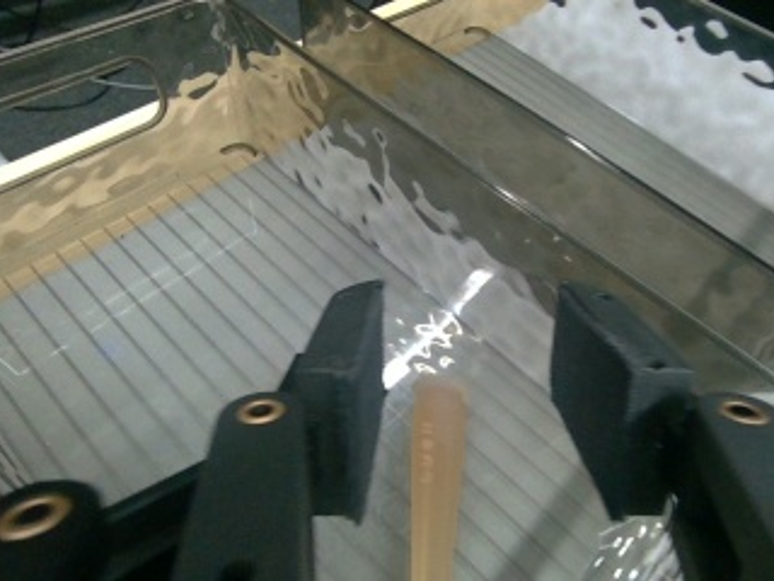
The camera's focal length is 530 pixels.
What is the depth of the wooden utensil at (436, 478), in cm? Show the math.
Physical span ≈ 1.8 cm
Opposite edges: (409, 477), (460, 479)
Span in pixels = √((460 − 409)² + (479 − 477)²) = 51 px
Distance from the camera = focal length × physical span / span in pixels = 530 × 1.8 / 51 = 18.7 cm
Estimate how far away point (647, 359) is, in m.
0.074
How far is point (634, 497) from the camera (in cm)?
7.6
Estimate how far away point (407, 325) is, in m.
0.214
